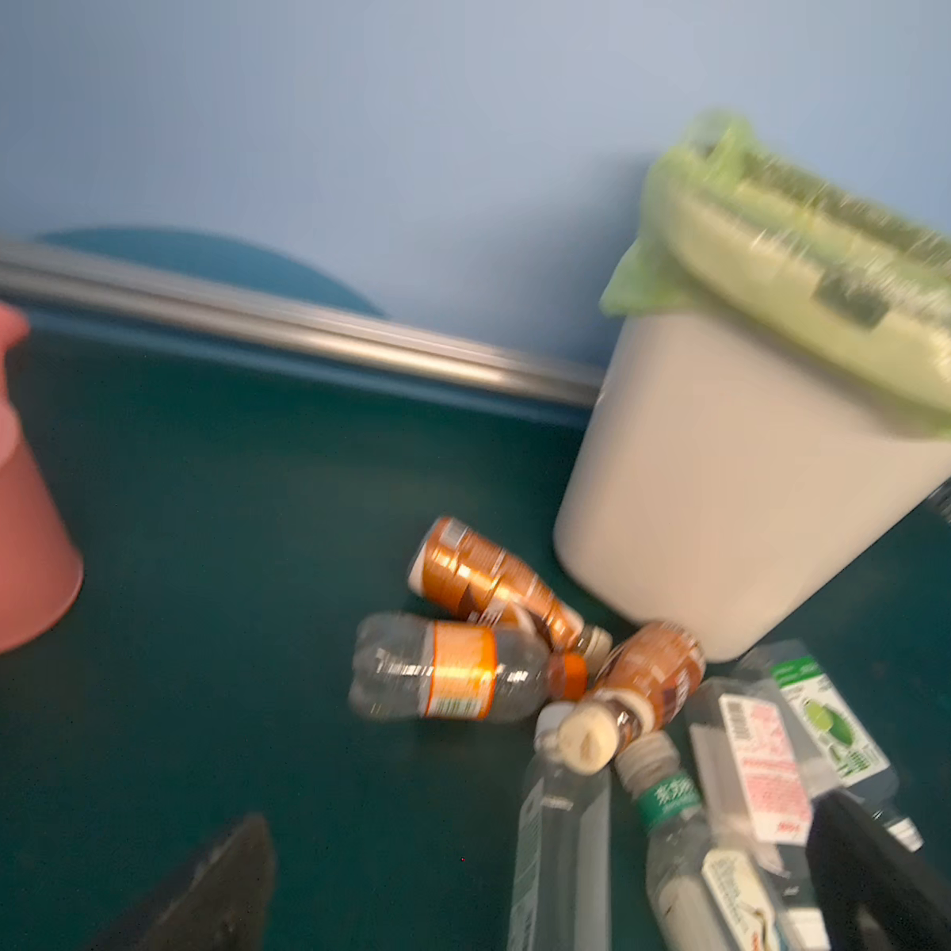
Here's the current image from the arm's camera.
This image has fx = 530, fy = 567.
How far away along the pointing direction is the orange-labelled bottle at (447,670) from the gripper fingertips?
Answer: 19.2 cm
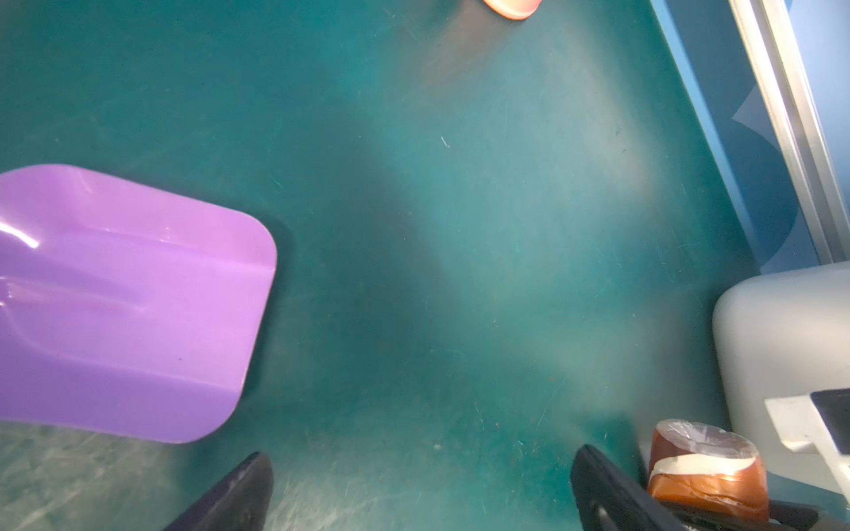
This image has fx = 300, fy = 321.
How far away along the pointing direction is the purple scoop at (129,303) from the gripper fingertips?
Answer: 2.9 cm
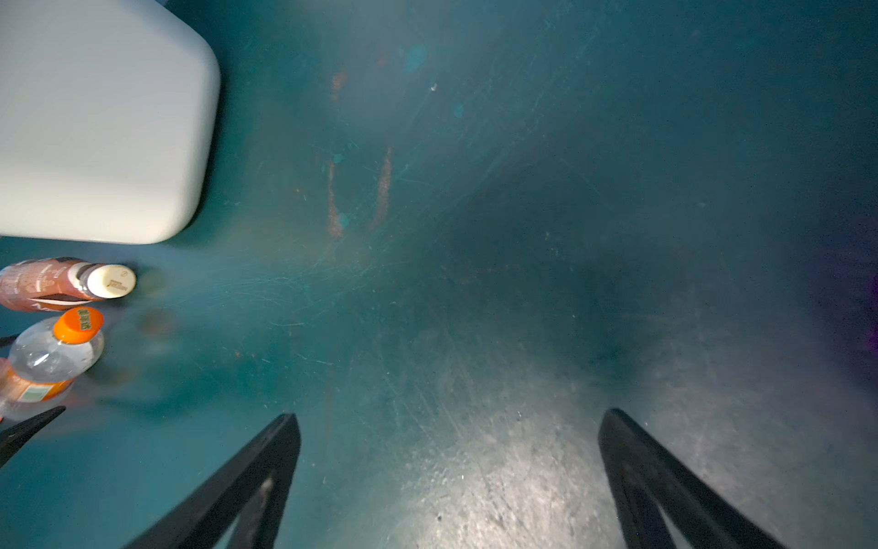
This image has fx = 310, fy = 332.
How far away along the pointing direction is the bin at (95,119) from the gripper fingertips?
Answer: 17.3 cm
